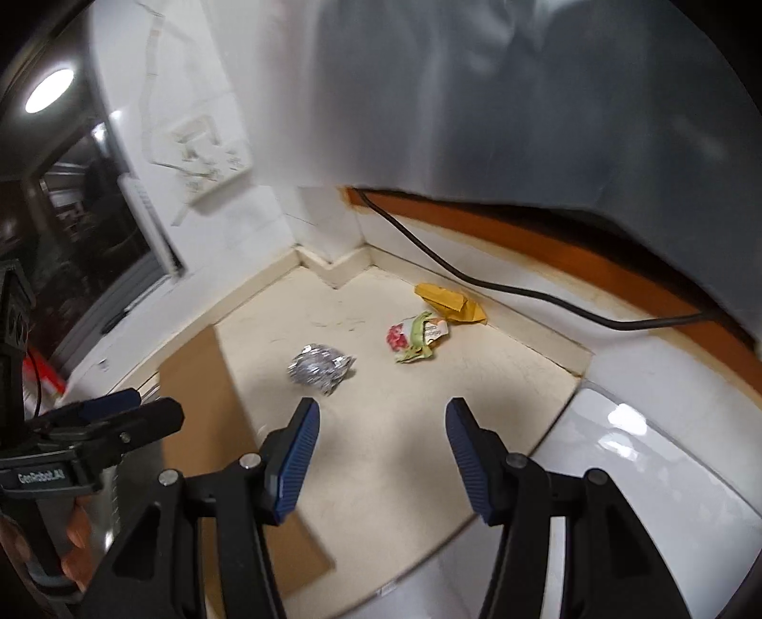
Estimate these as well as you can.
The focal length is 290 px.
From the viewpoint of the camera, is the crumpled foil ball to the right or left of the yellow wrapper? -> Left.
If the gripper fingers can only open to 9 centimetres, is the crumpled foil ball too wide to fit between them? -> No.
